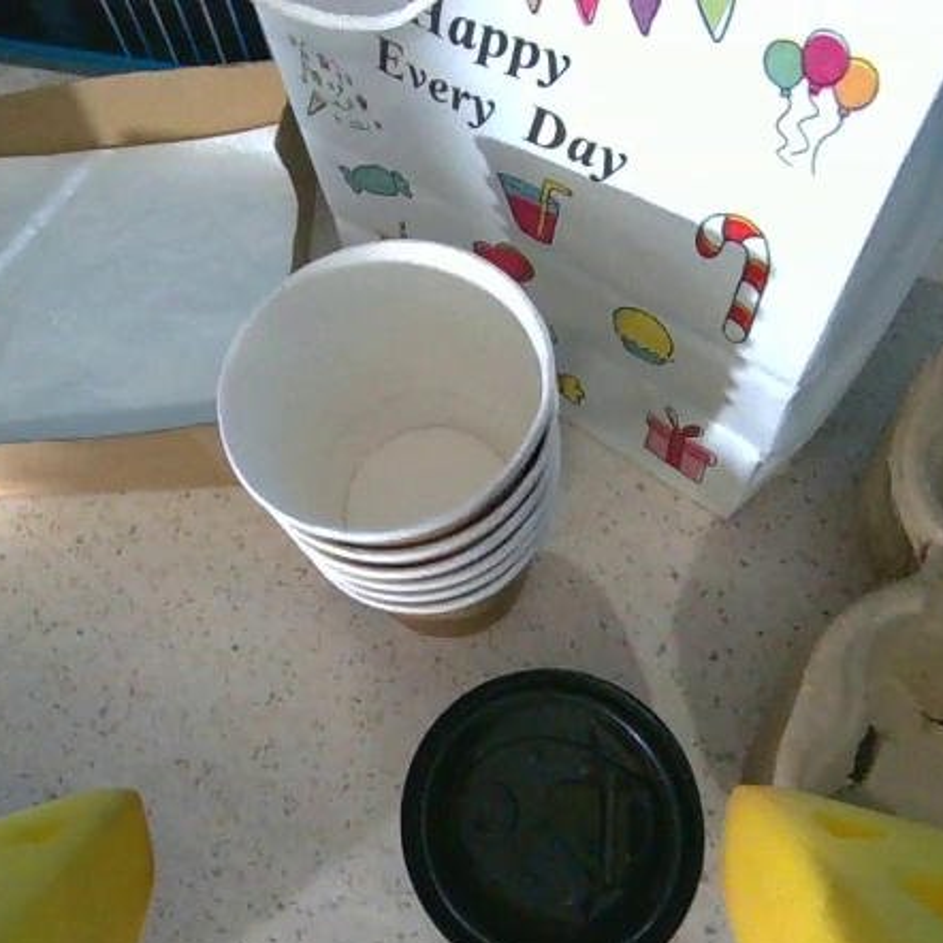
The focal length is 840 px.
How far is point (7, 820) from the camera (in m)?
0.083
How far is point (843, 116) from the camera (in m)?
0.170
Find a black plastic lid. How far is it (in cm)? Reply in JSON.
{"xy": [553, 809], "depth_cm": 26.5}
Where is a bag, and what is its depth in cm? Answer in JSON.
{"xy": [720, 186], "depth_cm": 20.7}
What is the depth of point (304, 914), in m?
0.316
